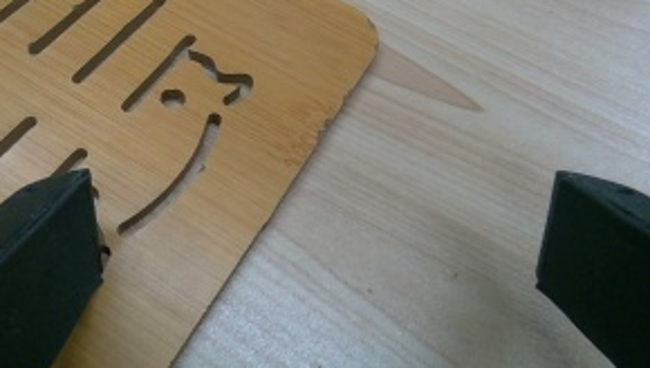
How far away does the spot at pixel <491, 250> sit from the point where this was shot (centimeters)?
11.5
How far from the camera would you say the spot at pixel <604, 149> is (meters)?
0.135
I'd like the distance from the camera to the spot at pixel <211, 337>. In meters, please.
0.095
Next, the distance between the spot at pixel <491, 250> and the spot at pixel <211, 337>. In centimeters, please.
6.5
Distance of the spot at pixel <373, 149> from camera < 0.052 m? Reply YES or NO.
NO
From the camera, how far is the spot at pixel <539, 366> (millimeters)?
105
